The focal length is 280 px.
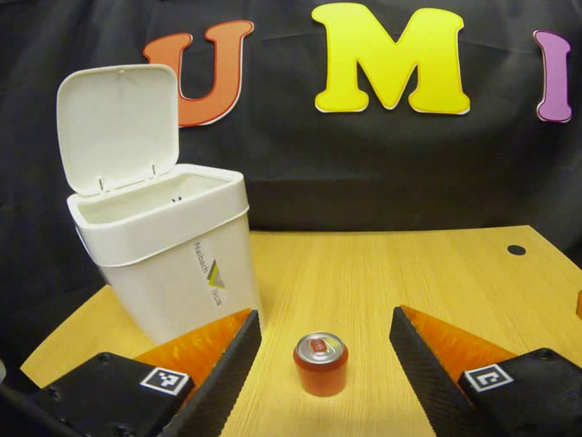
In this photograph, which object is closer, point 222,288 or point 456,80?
point 222,288

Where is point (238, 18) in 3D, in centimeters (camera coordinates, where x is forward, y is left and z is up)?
(46.6, 14.2, 51.0)

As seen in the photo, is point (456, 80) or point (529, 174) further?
point (529, 174)

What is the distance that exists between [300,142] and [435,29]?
0.412 m

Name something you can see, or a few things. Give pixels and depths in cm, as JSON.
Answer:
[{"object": "wooden worktop", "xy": [383, 271], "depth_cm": 51.8}, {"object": "black cloth wall", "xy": [383, 159], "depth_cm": 53.8}, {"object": "can", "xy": [321, 364], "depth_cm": 23.2}, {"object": "bin", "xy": [168, 249], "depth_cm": 23.5}]

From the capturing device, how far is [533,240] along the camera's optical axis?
50.0cm

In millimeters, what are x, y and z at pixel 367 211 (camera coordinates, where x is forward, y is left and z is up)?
(633, -180, 17)

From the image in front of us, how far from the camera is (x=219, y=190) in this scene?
0.884ft

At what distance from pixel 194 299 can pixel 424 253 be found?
48.3 centimetres

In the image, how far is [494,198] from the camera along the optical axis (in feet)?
1.774

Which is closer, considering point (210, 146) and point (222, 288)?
point (222, 288)

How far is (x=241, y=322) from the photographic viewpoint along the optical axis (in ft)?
0.436

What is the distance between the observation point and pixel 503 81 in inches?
14.95

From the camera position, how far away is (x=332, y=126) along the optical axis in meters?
0.525

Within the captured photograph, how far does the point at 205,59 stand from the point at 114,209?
1.463ft

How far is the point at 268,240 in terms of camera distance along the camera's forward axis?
2.265ft

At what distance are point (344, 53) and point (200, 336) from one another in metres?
0.566

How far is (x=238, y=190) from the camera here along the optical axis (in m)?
0.295
